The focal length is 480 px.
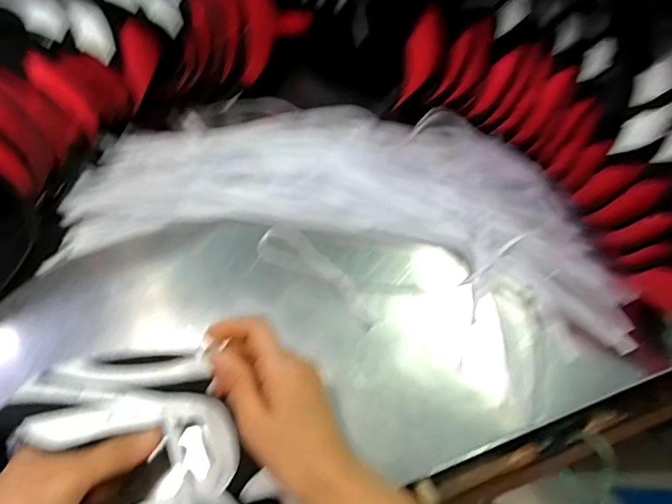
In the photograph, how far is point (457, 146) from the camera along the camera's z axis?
497 mm

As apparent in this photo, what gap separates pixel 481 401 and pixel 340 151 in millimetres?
259

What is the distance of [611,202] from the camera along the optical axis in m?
0.40

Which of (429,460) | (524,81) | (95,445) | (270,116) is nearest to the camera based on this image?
(95,445)

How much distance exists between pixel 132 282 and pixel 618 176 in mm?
406

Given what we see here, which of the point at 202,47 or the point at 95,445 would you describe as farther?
the point at 202,47

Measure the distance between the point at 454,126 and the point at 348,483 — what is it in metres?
0.36

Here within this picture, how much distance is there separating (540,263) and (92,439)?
0.39 metres

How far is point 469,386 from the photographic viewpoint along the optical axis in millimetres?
408

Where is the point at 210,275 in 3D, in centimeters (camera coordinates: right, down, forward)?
(-11.4, 2.1, 42.5)

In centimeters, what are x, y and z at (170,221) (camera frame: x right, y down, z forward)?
(-15.5, -2.9, 43.5)

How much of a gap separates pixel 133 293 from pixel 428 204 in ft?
0.94

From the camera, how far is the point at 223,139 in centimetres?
47.2

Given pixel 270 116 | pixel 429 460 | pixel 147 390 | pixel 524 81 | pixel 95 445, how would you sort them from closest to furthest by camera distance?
pixel 95 445, pixel 147 390, pixel 429 460, pixel 524 81, pixel 270 116

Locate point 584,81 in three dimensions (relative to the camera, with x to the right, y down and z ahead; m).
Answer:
(0.194, -0.133, 0.395)

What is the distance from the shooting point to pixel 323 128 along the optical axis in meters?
0.49

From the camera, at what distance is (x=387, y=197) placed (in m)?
0.47

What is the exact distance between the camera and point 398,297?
17.20 inches

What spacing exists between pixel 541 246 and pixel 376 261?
14.7 centimetres

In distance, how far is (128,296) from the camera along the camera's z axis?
414 millimetres

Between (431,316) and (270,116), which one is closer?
(431,316)

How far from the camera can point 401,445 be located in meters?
0.39

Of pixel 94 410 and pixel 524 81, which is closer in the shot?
pixel 94 410
